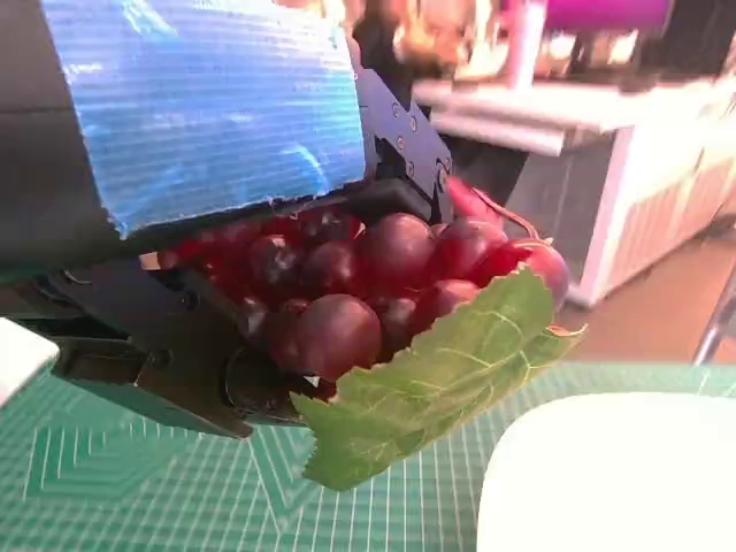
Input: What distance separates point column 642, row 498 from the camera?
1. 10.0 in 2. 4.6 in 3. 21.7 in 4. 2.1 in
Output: 1
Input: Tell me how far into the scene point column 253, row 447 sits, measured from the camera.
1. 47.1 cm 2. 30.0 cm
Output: 2
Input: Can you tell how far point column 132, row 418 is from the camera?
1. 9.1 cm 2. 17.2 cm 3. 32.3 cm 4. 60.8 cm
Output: 3
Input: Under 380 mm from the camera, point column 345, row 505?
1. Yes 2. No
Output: 1
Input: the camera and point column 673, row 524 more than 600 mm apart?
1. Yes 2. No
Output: 2
